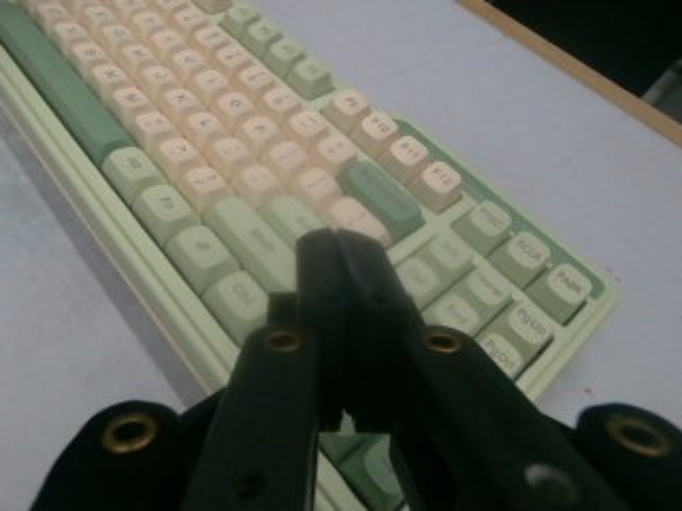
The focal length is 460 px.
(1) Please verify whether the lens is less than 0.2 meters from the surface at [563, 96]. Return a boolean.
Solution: false
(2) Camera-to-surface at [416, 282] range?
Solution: 0.171 meters
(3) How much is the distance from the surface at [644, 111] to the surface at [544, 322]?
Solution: 0.354 meters
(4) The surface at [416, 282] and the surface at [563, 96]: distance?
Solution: 0.281 meters
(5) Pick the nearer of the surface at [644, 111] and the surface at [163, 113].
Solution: the surface at [163, 113]
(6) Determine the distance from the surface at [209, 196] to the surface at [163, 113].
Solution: 0.058 meters
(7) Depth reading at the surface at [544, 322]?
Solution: 0.171 meters
